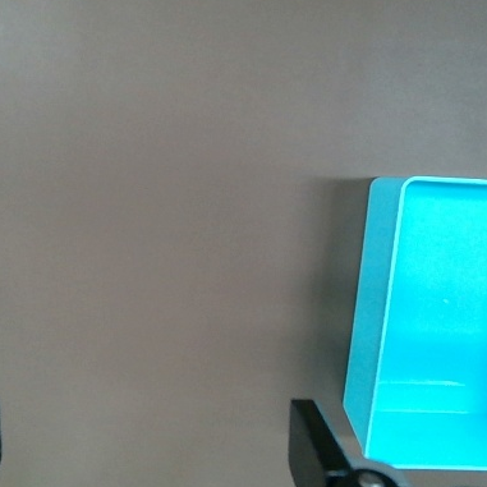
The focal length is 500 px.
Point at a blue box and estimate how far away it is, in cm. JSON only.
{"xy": [469, 348], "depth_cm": 62.3}
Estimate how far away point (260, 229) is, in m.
0.584
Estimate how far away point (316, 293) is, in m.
0.602
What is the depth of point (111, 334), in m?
0.606
